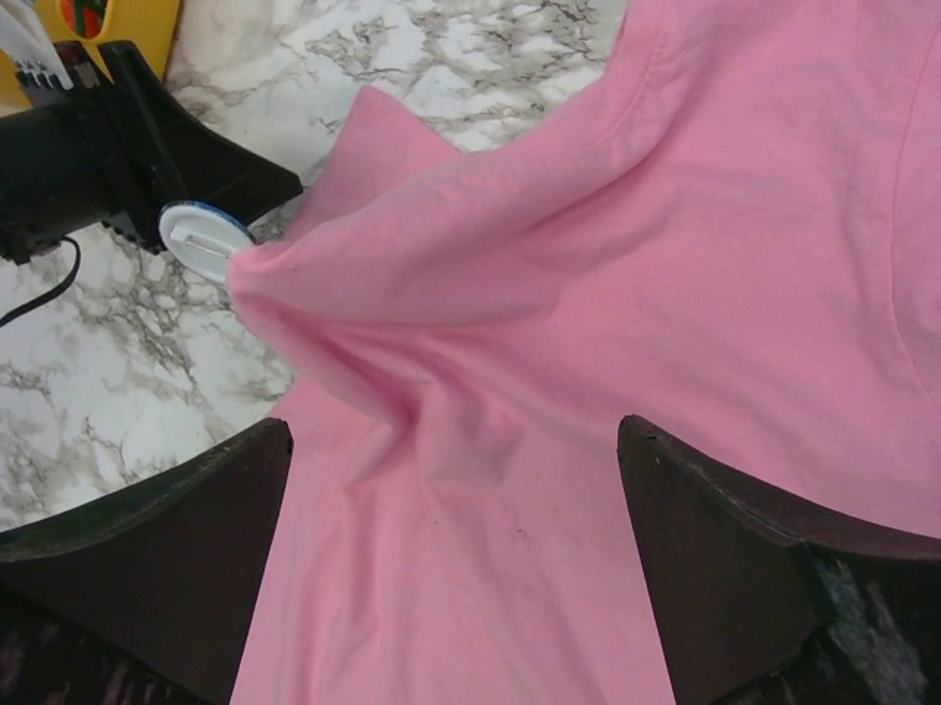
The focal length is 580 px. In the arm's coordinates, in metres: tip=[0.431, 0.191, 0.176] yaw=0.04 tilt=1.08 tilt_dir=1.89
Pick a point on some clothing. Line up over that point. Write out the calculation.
Clothing: at (700, 256)
Going straight down, the gripper lands at: (601, 433)
Gap right in the picture ≈ 0.051 m
Gap up in the picture ≈ 0.082 m
Picture right, in the arm's axes = (cos(yaw), sin(yaw)) = (cos(0.04), sin(0.04)) = (0.999, 0.040)
Picture up, in the arm's axes = (-sin(yaw), cos(yaw)) = (-0.040, 0.999)
Move = gap right × picture right + gap up × picture up = 0.051 × (0.999, 0.040) + 0.082 × (-0.040, 0.999) = (0.048, 0.084) m
New position = tip + move = (0.431, 0.191) + (0.048, 0.084) = (0.479, 0.275) m
Length of the move = √(0.048² + 0.084²) = 0.097 m
Lined up to begin with (within 0.02 m)? 0.097 ≥ 0.02, so no
